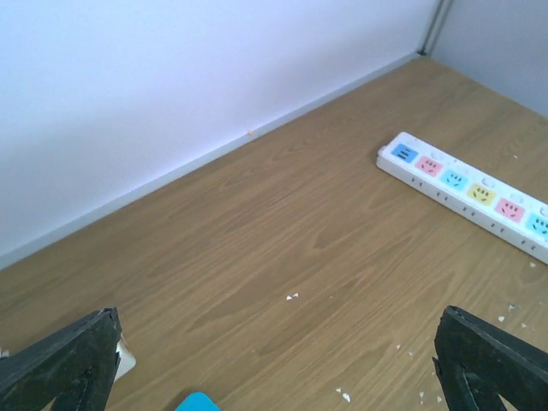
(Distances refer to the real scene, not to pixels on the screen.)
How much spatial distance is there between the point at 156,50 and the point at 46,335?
354 millimetres

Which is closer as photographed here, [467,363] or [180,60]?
[467,363]

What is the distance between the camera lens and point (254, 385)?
1.170ft

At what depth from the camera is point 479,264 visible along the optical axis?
1.490 feet

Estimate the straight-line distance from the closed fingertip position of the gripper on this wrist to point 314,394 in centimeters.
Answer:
30.8

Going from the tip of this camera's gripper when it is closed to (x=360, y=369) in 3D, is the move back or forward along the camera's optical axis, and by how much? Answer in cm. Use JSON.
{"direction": "forward", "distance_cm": 27.4}

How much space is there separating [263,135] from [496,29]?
55.6 cm

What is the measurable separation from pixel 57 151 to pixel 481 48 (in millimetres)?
848

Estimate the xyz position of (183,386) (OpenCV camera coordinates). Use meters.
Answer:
(-0.095, 0.189, 0.354)

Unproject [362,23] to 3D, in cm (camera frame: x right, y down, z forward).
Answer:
(16.7, -34.4, 61.8)

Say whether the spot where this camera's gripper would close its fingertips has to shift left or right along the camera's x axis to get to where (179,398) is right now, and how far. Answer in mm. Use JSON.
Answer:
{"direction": "left", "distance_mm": 98}

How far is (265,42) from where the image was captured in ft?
1.629

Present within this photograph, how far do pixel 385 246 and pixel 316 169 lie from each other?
16.9 centimetres

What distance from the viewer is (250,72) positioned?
514 mm

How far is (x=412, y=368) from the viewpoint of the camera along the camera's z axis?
1.217 feet

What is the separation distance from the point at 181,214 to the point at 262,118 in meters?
0.235

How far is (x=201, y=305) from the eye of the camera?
409mm

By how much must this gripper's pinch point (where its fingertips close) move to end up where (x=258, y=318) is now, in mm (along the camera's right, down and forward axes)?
(-18, 96, 306)

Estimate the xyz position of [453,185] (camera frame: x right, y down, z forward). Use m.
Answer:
(0.268, -0.035, 0.496)

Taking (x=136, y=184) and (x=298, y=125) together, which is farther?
(x=298, y=125)

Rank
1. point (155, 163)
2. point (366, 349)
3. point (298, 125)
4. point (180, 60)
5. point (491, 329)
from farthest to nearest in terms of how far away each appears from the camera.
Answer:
point (298, 125), point (155, 163), point (180, 60), point (366, 349), point (491, 329)

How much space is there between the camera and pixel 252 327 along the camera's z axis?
394mm

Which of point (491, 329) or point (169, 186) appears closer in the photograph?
point (491, 329)

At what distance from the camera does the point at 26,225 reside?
0.432 metres

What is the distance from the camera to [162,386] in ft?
1.160

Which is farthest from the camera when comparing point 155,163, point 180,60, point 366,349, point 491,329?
point 155,163

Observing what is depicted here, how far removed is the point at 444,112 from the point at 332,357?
530 mm
